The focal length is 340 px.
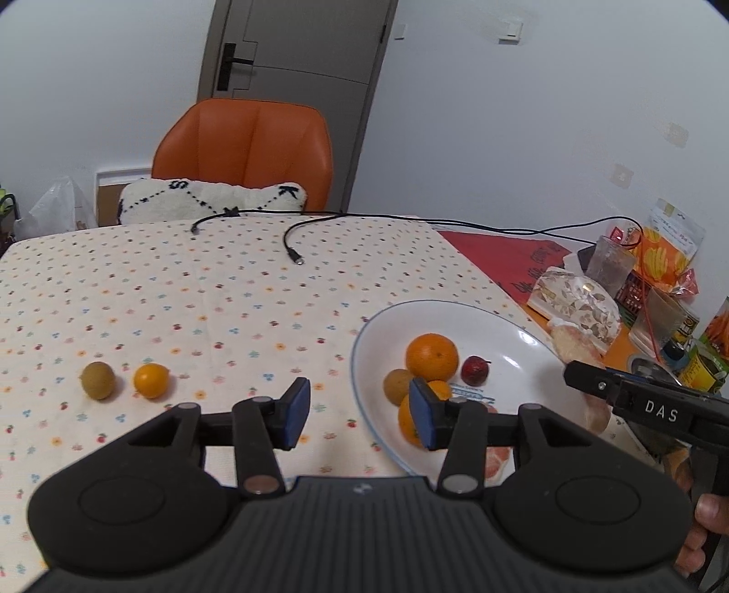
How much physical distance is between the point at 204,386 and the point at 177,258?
0.643ft

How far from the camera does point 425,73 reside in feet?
3.92

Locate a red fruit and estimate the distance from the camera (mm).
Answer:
[475,370], 273 mm

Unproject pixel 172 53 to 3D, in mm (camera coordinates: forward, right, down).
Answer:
(1005, -835, -1109)

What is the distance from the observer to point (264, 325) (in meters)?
0.29

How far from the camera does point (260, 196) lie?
74.3cm

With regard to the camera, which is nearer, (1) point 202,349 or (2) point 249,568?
(2) point 249,568

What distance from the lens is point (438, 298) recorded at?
0.40 m

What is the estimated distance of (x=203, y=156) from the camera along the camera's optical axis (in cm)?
75.4

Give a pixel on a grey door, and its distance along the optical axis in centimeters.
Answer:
[296, 69], 130.9 centimeters

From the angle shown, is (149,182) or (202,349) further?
(149,182)

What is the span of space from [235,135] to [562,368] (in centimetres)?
87.1

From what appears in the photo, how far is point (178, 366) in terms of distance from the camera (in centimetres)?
23.1

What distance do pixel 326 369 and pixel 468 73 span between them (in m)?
1.24

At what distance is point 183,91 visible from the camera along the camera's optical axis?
1.15m

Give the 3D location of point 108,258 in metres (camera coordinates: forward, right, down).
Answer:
(0.316, -0.300, -0.055)

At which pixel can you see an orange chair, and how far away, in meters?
[246,151], 0.793 meters

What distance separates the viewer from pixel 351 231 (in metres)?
0.51

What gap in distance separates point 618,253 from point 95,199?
1816 millimetres

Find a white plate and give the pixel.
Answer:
(501, 329)

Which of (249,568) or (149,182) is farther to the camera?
(149,182)

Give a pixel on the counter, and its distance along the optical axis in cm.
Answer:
(228, 292), 32.1 cm

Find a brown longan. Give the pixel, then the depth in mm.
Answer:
(395, 386), 235 mm
